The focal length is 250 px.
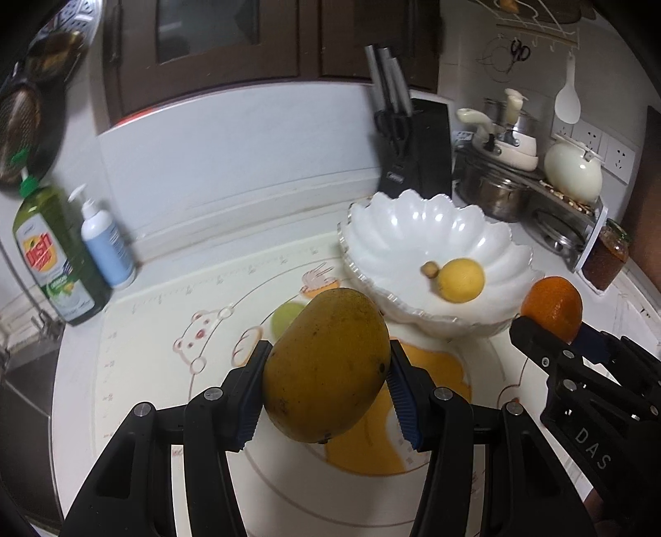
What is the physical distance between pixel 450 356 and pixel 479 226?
239 mm

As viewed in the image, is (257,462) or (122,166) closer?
(257,462)

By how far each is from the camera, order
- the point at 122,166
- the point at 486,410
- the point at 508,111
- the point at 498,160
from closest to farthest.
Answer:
the point at 486,410 → the point at 122,166 → the point at 508,111 → the point at 498,160

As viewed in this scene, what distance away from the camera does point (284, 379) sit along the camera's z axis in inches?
3.40

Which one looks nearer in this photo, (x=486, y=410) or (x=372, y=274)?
(x=486, y=410)

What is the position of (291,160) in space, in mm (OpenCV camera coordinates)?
(-66, -219, 425)

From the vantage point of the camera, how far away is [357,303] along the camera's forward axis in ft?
0.366

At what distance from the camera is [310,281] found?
34.2 cm

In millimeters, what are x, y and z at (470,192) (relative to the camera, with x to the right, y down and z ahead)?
(345, -212, 517)

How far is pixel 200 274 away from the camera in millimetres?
352

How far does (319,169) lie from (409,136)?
7.32 inches

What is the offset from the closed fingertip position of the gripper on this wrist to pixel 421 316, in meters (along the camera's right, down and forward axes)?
(0.085, -0.002, 0.086)

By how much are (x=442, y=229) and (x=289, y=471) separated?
1.326ft

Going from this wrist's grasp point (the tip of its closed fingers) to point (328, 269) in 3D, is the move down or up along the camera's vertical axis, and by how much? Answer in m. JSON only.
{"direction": "up", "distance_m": 0.050}

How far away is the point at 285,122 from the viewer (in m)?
0.373

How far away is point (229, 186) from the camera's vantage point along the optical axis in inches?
15.75

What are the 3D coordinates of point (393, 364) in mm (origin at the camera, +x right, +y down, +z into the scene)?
(27, 35, 100)

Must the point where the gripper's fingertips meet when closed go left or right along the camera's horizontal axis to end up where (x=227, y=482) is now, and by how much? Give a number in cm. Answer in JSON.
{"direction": "left", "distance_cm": 2.4}

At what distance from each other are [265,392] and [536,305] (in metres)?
0.145

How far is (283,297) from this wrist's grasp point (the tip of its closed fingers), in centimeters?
19.8

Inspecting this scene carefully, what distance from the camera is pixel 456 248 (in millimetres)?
383

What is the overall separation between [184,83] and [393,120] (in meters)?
0.374

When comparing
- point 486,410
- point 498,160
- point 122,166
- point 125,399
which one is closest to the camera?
point 486,410

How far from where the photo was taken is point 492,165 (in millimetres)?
434

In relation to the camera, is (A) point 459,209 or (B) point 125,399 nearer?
(B) point 125,399

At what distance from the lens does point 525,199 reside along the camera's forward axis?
0.445 metres

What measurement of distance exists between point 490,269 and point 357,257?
214 millimetres
